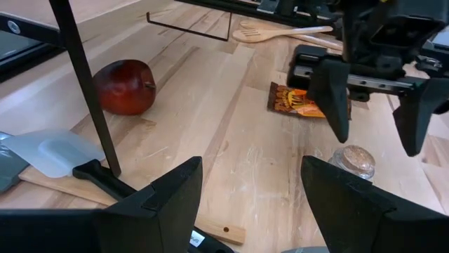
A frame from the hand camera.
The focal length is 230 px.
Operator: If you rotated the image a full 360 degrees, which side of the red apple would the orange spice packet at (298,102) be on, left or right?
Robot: Right
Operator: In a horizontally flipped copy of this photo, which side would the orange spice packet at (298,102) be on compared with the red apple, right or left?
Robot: Left
